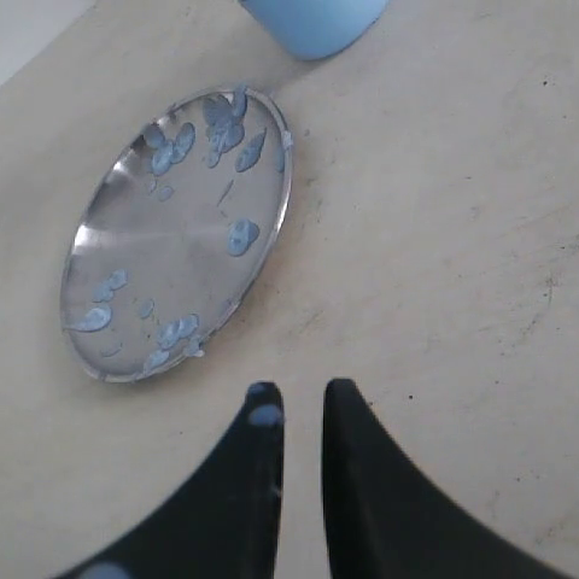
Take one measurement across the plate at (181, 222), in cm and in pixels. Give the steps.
True size ≈ 20.3 cm
Edges: (100, 378), (252, 89)
Size in the image = √((252 − 100)² + (378 − 89)²) = 327 px
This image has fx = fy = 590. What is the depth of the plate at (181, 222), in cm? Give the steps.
Depth = focal length × true size ÷ size in the image = 590 × 20.3 ÷ 327 = 36.6 cm
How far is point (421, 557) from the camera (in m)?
0.063
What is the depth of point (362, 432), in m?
0.095
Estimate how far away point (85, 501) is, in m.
0.340
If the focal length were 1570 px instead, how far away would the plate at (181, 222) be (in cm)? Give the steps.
Depth = focal length × true size ÷ size in the image = 1570 × 20.3 ÷ 327 = 97.5 cm
